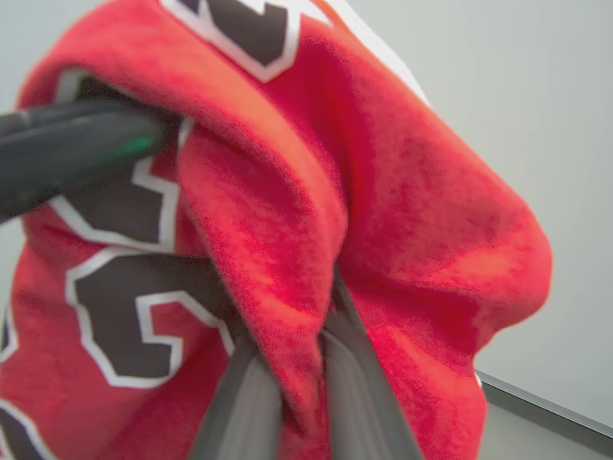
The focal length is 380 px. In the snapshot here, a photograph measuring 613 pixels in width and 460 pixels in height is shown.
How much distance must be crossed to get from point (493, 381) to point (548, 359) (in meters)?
0.112

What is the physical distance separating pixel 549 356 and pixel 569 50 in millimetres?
479

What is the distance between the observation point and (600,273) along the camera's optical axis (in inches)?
22.18

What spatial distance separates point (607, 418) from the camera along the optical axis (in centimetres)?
61.3

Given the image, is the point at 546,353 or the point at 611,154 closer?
the point at 611,154

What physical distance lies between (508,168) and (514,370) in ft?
1.231

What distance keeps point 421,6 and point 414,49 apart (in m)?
0.057

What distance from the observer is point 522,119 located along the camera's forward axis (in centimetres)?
56.5

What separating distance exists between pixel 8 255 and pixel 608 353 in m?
0.918

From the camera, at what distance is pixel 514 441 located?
675 mm

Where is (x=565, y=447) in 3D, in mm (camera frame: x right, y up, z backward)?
(486, -404, -662)

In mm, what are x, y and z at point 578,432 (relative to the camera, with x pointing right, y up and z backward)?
(531, -393, -692)

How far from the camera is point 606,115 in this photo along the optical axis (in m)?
0.508

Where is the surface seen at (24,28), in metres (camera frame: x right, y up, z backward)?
(-0.346, 0.248, -0.457)

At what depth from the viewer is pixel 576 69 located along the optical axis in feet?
1.674

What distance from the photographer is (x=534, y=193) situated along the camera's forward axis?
58.3 cm

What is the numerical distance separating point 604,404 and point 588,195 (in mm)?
364

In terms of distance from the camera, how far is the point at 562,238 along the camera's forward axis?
579mm

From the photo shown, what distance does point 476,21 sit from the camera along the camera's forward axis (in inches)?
21.81
